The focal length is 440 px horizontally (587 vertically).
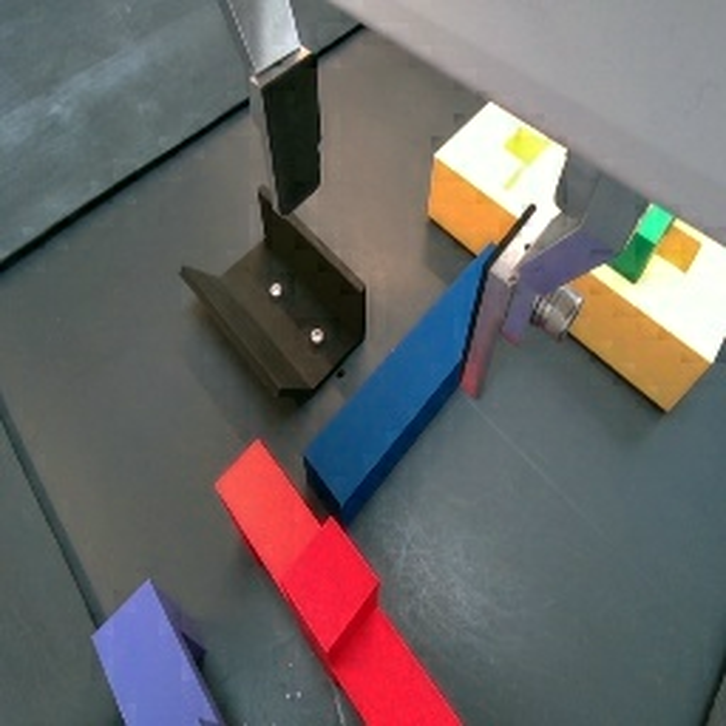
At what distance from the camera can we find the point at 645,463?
1.019 feet

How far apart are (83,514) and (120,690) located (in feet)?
0.436

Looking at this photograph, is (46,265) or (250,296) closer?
(250,296)

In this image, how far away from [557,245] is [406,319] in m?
0.267

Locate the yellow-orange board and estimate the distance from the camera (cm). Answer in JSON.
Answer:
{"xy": [480, 188], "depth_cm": 35.3}

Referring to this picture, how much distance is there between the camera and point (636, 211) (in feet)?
0.269

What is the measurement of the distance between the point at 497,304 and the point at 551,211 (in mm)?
271

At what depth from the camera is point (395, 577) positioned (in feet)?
0.914

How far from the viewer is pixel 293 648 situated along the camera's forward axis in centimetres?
26.2

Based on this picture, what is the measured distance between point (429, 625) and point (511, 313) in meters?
0.197

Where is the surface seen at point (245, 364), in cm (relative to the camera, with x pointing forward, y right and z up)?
(34.6, -8.6, -0.1)

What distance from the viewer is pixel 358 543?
0.288 meters

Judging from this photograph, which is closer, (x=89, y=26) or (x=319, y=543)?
(x=319, y=543)

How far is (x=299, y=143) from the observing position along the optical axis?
173mm

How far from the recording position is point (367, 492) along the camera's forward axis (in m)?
0.288

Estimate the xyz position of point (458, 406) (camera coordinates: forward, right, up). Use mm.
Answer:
(330, 77, -25)

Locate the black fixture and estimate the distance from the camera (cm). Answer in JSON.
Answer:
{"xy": [279, 313], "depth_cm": 36.0}

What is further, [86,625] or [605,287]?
[605,287]

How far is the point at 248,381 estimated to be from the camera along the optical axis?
340 mm
